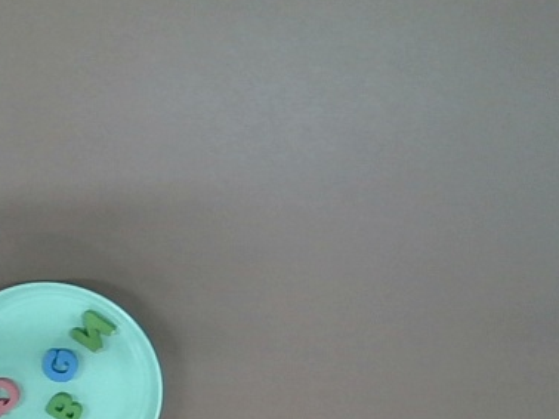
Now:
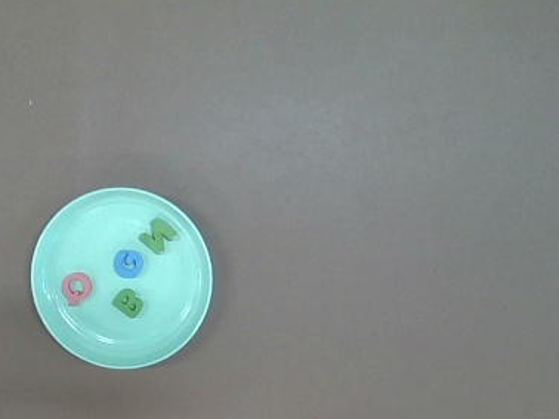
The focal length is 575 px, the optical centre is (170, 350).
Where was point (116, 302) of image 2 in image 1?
[50, 409]
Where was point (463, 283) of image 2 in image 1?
[465, 358]
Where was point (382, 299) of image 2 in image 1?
[368, 383]
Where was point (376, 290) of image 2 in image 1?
[361, 373]
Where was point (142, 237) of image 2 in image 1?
[73, 333]
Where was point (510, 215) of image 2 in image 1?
[520, 276]
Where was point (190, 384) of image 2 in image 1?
out of view
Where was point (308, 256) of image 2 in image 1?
[277, 340]
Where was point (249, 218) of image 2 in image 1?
[202, 301]
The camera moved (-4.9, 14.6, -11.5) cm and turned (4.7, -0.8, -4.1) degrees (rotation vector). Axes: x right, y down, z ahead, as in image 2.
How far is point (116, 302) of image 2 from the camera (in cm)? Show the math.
Match in image 1: (50, 409)
Lens distortion: small
Without the rotation = (50, 409) rotated by (-4.7, 0.8, 4.1) degrees = (51, 448)
Disparity in y = 448 - 302 = 146 px
Pixels from centre = 448 - 350 = 98 px
Depth = (focal length · move down - pixels from centre · move ahead) / disparity = (575 · 14.6 - 98 · (-11.5)) / 146 = (8395 - (-1127)) / 146 = 9522 / 146 = 65.2 cm
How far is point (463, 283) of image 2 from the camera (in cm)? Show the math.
Match in image 1: (465, 358)
Lens distortion: small
Without the rotation = (465, 358) rotated by (-4.7, 0.8, 4.1) degrees = (474, 427)
Disparity in y = 427 - 283 = 144 px
Pixels from centre = 427 - 350 = 77 px
Depth = (focal length · move down - pixels from centre · move ahead) / disparity = (575 · 14.6 - 77 · (-11.5)) / 144 = (8395 - (-885.5)) / 144 = 9280.5 / 144 = 64.4 cm
